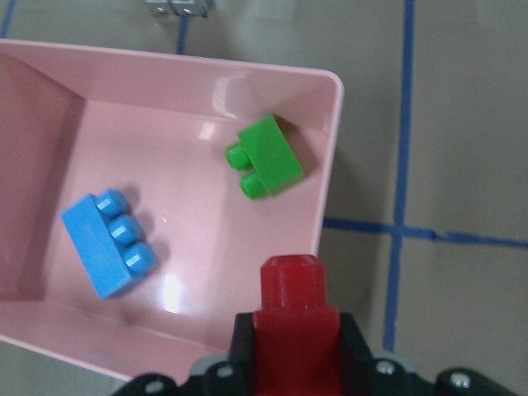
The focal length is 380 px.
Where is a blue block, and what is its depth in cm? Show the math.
Pixel: (105, 234)
Endpoints: (86, 195), (131, 285)
Size in the image = √((131 − 86)² + (285 − 195)²) = 101 px
Actual size ≈ 9.9 cm
Distance from the camera = focal length × actual size ÷ size in the image = 380 × 9.9 ÷ 101 = 37.2 cm
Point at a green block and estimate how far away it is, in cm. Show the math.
Pixel: (262, 148)
Endpoints: (245, 129), (279, 191)
Size in the image = √((279 − 245)² + (191 − 129)²) = 71 px
Actual size ≈ 6.6 cm
Distance from the camera = focal length × actual size ÷ size in the image = 380 × 6.6 ÷ 71 = 35.3 cm
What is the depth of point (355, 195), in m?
0.361
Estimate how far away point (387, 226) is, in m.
0.351
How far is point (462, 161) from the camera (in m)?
0.350
